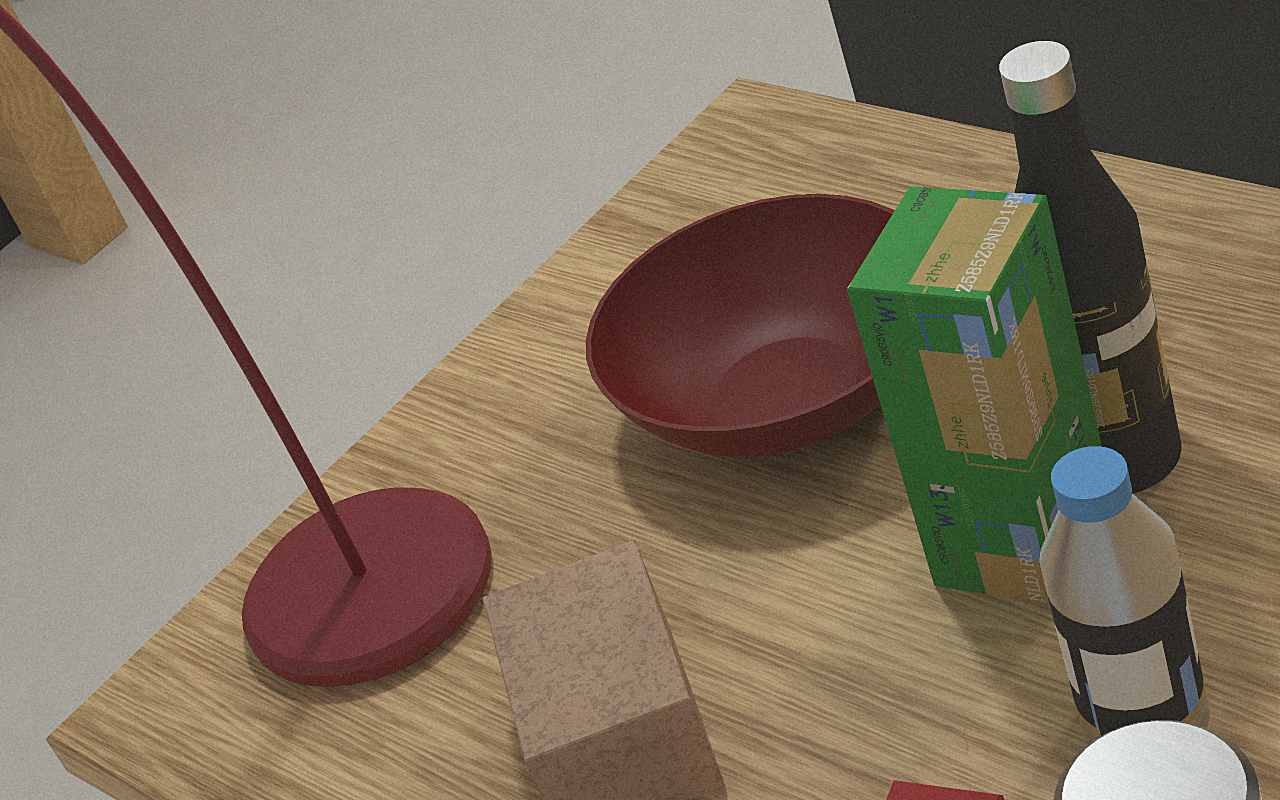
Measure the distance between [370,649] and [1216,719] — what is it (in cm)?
41.2

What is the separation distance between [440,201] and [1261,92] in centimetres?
150.3

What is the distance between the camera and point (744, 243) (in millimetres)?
1305

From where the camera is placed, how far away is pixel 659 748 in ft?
3.426

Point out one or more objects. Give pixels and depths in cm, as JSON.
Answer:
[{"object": "box", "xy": [975, 378], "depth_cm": 101.3}]

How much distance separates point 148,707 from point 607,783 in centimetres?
29.2

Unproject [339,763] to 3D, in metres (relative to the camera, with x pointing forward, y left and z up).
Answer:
(1.150, 0.145, -0.175)

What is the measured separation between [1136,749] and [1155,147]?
677 millimetres

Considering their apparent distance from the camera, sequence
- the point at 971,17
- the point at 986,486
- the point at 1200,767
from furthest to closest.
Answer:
the point at 971,17, the point at 986,486, the point at 1200,767

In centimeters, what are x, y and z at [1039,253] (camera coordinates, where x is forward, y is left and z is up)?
(102.2, -17.1, 6.3)

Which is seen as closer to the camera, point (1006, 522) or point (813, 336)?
point (1006, 522)

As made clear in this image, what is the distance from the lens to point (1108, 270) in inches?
41.42

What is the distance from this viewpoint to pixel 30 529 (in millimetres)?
2515

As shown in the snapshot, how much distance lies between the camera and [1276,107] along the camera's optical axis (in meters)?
1.390

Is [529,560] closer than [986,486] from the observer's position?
No

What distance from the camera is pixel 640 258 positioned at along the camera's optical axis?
1290 millimetres

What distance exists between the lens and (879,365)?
40.77 inches

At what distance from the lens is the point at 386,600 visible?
120.2cm
